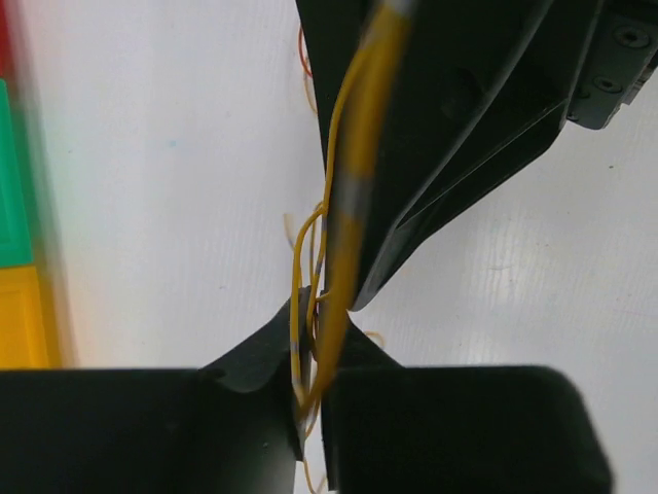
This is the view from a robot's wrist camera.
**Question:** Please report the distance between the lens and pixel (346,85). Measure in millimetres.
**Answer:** ~76 millimetres

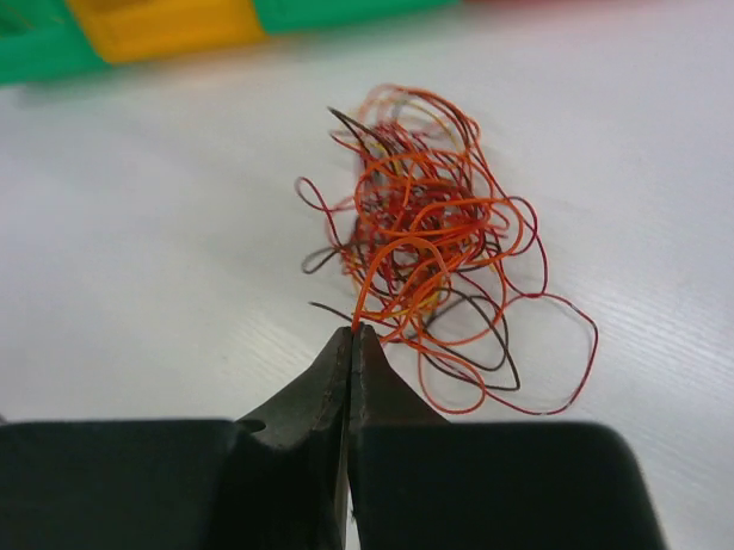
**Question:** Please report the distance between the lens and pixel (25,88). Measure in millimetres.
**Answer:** ~376 millimetres

